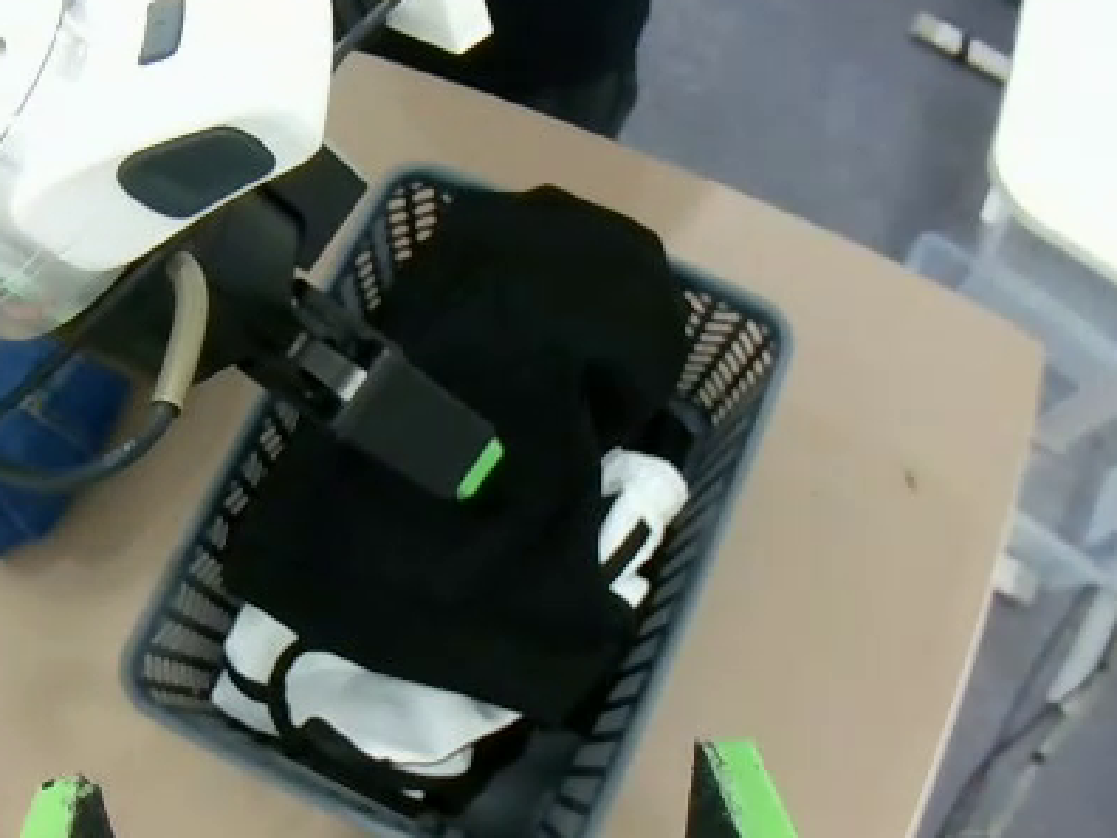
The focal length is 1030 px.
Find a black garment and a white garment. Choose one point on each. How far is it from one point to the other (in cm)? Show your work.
Black garment: at (540, 303), depth ≈ 40.3 cm
White garment: at (421, 726), depth ≈ 44.0 cm
Offset in the image plane ≈ 18.3 cm
Depth offset = 44.0 - 40.3 = 3.7 cm
Distance = √(offset in the image plane² + depth offset²) = √(18.3² + 3.7²) = 18.7 cm
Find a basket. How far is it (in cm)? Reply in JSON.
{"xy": [201, 619], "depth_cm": 49.6}
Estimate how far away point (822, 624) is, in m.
0.568
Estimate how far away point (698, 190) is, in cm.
63.6
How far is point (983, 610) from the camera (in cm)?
56.9
